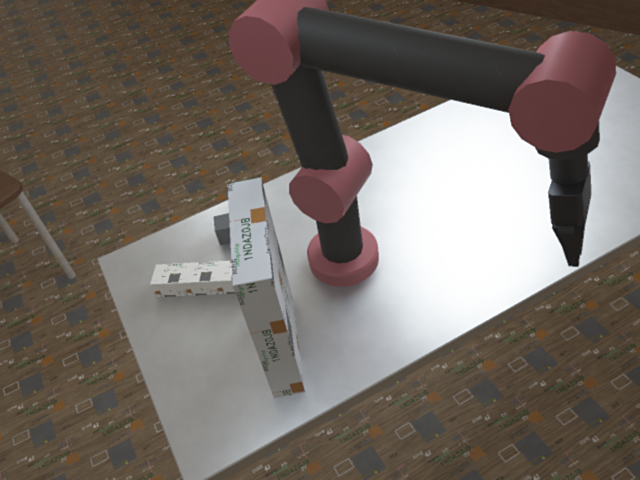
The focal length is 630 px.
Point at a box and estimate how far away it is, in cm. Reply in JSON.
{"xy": [192, 279], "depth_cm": 111.0}
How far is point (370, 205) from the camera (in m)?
1.23
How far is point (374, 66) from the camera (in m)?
0.77
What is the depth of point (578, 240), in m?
0.82
